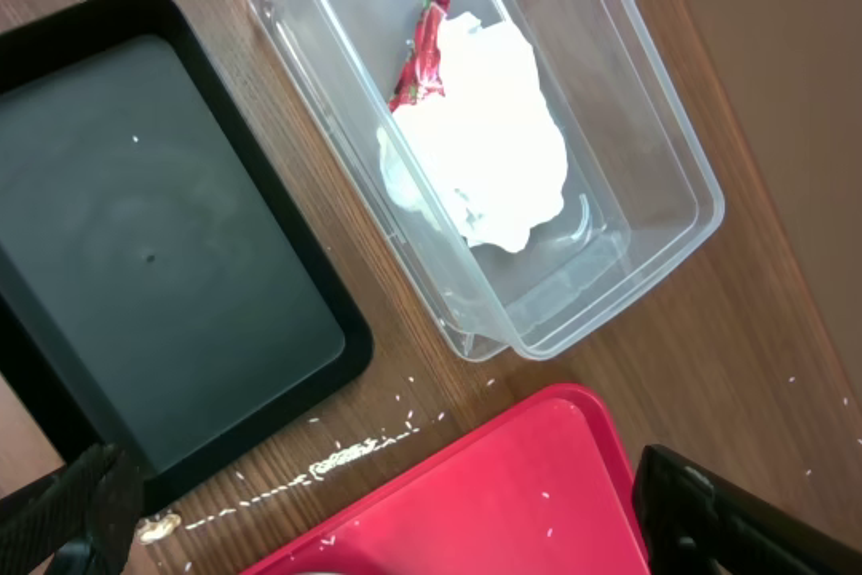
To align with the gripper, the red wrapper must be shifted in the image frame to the left.
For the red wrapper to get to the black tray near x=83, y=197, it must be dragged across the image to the left.
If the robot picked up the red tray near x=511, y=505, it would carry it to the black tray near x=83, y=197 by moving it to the left in the frame.
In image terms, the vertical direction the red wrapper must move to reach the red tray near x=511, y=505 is down.
